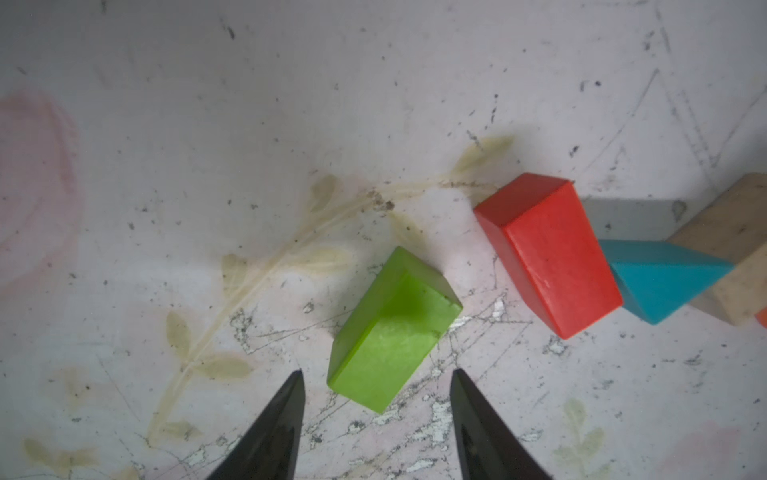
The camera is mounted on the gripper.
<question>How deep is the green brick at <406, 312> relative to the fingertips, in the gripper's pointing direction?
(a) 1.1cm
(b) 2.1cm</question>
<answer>b</answer>
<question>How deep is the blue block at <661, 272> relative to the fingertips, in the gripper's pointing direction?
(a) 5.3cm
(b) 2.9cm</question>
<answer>b</answer>
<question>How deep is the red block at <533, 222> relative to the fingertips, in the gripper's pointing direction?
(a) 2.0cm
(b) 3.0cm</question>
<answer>b</answer>
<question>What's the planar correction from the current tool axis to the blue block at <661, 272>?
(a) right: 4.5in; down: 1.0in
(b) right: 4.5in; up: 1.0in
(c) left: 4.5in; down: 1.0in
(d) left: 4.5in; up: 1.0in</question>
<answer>b</answer>
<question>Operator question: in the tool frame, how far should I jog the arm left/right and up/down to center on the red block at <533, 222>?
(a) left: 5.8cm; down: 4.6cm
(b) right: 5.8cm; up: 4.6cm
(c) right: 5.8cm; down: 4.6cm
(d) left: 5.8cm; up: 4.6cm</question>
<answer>b</answer>
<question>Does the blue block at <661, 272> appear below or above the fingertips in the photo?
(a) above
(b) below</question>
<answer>a</answer>
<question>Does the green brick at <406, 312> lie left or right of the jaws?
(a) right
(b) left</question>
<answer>a</answer>
